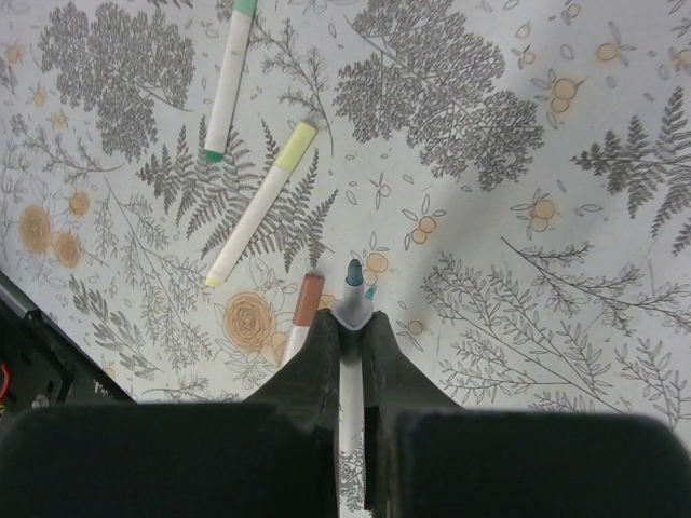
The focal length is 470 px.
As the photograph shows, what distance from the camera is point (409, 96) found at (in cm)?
26.0

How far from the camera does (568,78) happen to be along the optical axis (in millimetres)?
228

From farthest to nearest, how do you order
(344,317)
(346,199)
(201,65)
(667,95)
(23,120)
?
(23,120) → (201,65) → (346,199) → (667,95) → (344,317)

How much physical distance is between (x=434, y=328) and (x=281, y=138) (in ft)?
0.49

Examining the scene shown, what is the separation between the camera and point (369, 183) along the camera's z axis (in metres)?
0.27

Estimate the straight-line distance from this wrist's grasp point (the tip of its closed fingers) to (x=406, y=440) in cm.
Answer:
11.3

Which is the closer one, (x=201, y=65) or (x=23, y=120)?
(x=201, y=65)

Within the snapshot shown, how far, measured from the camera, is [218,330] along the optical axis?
320mm

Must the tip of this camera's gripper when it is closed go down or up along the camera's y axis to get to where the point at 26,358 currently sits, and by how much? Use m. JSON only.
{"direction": "down", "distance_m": 0.063}

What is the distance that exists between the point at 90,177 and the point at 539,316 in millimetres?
331

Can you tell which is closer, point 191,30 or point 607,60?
point 607,60

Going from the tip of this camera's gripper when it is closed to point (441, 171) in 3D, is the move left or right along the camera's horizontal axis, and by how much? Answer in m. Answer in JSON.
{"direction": "right", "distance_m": 0.049}

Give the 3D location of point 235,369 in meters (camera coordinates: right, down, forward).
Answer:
(-0.074, 0.075, 0.317)

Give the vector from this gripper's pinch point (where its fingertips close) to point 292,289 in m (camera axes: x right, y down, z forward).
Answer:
(-0.036, 0.000, 0.147)

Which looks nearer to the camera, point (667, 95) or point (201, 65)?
point (667, 95)

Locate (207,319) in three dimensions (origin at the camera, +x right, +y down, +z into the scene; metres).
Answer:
(-0.094, 0.042, 0.323)

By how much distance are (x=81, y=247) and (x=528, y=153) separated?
0.33 metres

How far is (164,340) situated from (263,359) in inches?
3.31

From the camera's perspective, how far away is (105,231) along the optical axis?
1.168ft

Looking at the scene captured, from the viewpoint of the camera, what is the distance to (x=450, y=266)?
0.26 meters

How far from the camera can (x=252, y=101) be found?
29.9 cm

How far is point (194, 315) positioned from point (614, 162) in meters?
0.27

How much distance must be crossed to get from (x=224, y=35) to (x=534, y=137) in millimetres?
205

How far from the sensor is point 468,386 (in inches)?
10.09

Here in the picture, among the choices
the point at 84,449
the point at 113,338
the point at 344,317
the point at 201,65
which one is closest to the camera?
the point at 84,449

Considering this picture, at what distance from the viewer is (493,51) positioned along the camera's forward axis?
24.1cm

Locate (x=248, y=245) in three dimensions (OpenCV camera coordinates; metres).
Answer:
(-0.063, -0.009, 0.307)
